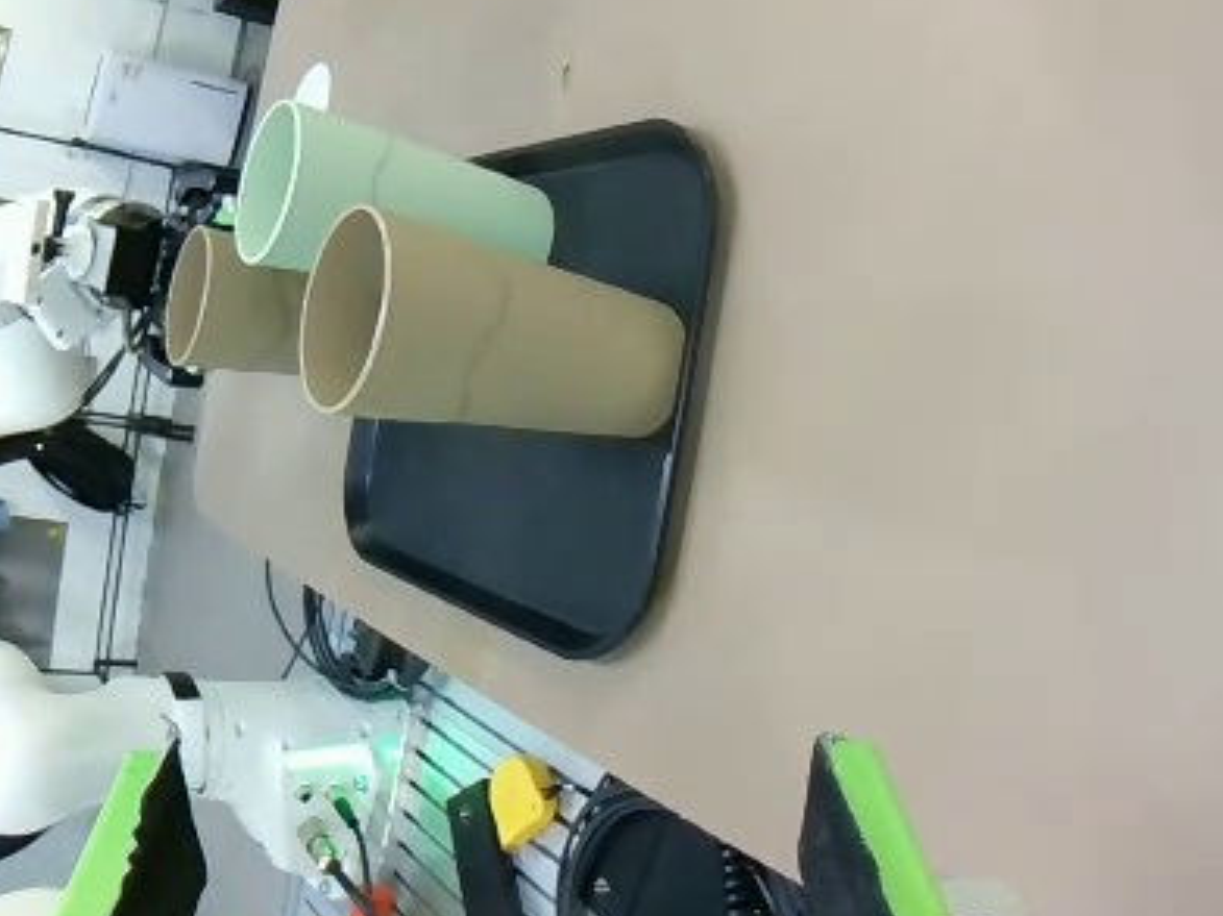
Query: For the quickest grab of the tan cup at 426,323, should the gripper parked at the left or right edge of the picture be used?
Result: left
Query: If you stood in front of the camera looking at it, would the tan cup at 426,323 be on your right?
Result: yes
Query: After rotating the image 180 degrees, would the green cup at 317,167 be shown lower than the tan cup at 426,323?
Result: yes
